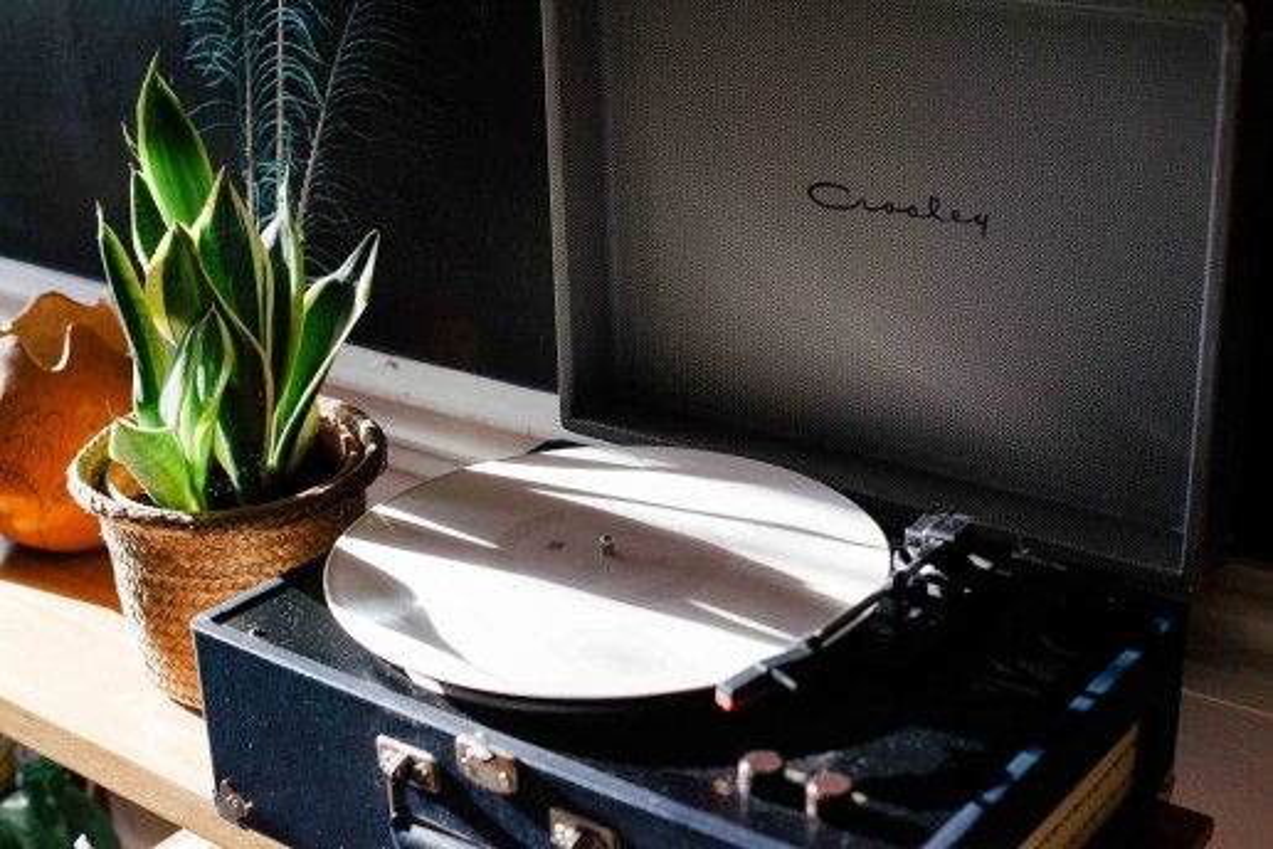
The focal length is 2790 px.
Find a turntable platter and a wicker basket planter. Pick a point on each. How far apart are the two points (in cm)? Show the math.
Turntable platter: pixel (603, 571), depth ≈ 146.0 cm
Wicker basket planter: pixel (218, 541), depth ≈ 152.8 cm
Gap across the image ≈ 21.2 cm
Depth gap = 152.8 − 146.0 = 6.8 cm
Distance = √(gap across the image² + depth gap²) = √(21.2² + 6.8²) = 22.3 cm
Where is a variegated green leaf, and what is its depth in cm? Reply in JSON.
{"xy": [321, 341], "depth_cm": 157.2}
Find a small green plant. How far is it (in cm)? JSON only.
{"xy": [218, 324], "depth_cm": 150.7}
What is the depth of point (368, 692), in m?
1.375
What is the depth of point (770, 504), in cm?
151.3
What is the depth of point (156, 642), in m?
1.572
